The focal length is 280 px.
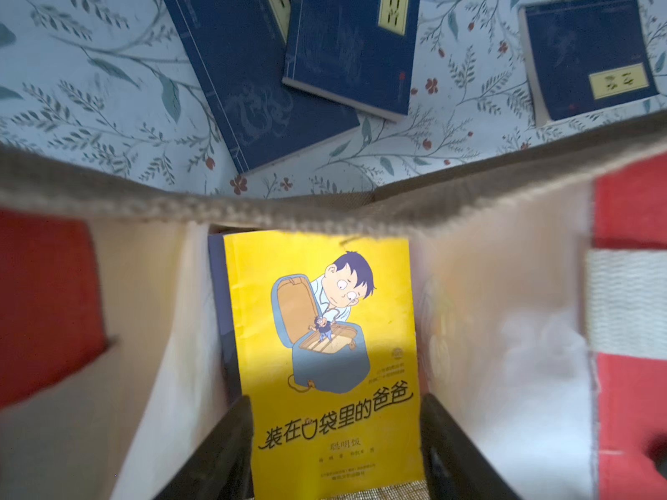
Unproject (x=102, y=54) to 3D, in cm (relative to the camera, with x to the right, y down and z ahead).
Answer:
(-19.8, -15.7, 24.0)

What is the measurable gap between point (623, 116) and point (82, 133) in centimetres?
63.6

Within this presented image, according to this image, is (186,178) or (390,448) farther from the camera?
(186,178)

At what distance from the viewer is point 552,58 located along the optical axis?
0.34 m

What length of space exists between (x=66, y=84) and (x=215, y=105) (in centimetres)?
11.9

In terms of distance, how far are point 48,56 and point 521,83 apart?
479mm

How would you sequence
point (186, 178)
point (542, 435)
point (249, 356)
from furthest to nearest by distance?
point (186, 178)
point (249, 356)
point (542, 435)

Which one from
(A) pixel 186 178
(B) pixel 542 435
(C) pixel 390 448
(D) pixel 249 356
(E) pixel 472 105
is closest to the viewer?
(B) pixel 542 435

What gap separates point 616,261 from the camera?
97 mm

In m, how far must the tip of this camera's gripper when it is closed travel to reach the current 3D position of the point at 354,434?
0.14

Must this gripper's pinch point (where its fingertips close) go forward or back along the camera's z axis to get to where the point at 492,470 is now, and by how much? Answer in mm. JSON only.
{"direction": "back", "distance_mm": 32}

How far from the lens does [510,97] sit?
338 millimetres

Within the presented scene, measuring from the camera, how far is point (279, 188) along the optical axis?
0.28 metres

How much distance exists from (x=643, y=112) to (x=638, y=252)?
483mm

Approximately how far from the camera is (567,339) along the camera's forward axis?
0.386 feet

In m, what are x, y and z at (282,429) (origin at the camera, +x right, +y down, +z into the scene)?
(-0.037, 0.122, 0.204)

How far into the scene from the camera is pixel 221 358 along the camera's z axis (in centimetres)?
19.9

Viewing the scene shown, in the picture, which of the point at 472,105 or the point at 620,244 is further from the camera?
the point at 472,105

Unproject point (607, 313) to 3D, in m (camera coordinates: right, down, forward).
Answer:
(0.100, 0.022, 0.102)

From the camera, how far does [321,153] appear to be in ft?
0.95

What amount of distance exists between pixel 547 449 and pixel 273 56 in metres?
0.33

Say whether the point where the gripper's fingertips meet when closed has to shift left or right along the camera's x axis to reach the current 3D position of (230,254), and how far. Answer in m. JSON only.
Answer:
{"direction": "left", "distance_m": 0.068}

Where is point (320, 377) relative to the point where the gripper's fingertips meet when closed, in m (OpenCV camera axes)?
(-0.010, 0.036, 0.108)

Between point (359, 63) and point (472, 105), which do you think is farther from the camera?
point (472, 105)

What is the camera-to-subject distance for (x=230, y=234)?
0.19 metres

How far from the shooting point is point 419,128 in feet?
1.03

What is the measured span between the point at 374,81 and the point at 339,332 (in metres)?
0.23
